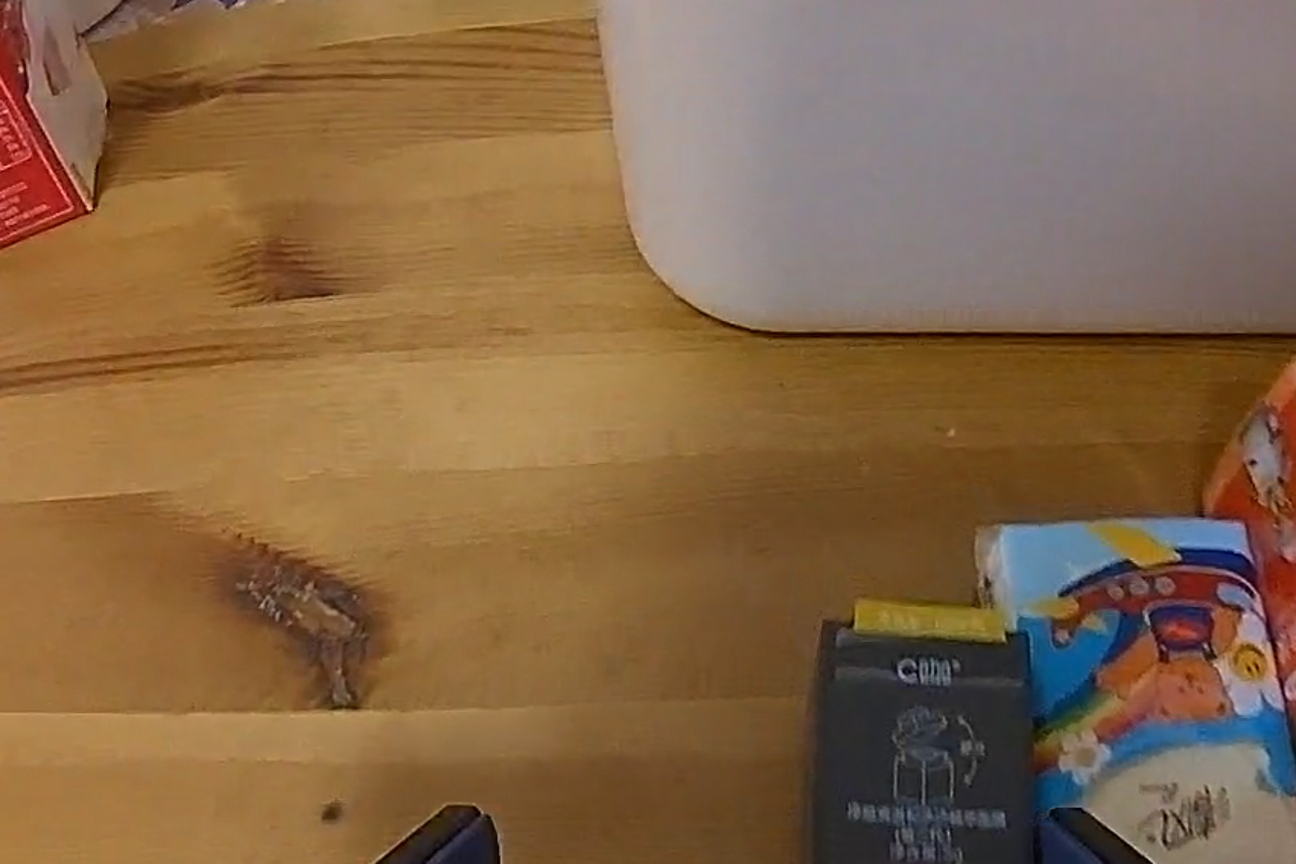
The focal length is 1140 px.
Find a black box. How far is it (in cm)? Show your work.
Pixel: (919, 793)
Edges: (812, 766), (1032, 774)
Size in the image = sqrt((1032 - 812)**2 + (774 - 766)**2) = 220 px
Actual size ~ 3.3 cm
Depth = focal length * actual size / size in the image = 1140 * 3.3 / 220 = 17.1 cm
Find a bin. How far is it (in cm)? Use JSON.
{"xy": [902, 92], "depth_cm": 16.1}
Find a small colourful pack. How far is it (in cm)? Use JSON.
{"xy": [1155, 676], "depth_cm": 17.9}
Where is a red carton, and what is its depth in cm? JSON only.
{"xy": [6, 85], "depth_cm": 20.4}
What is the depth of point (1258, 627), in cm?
18.4
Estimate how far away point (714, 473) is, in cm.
22.0
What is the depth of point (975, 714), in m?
0.170
